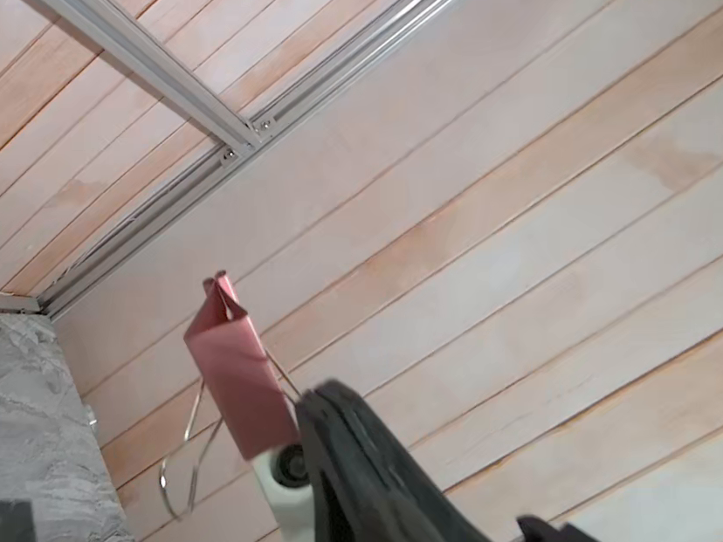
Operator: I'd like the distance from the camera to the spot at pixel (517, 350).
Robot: About 28.0 inches.
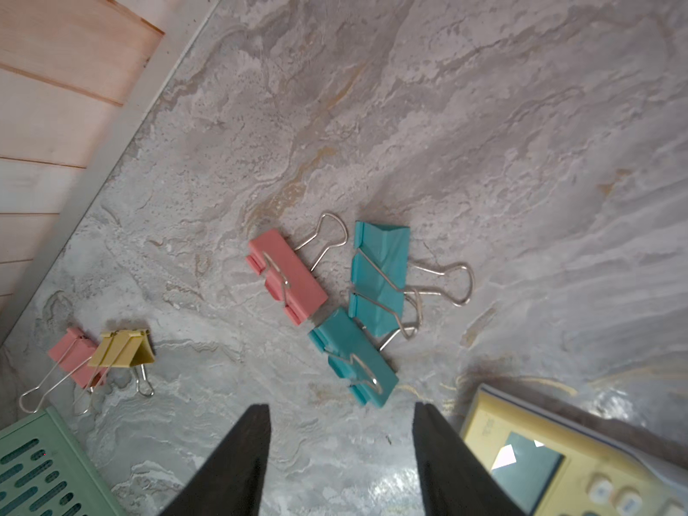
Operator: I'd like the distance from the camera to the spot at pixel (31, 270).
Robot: About 12.0 inches.
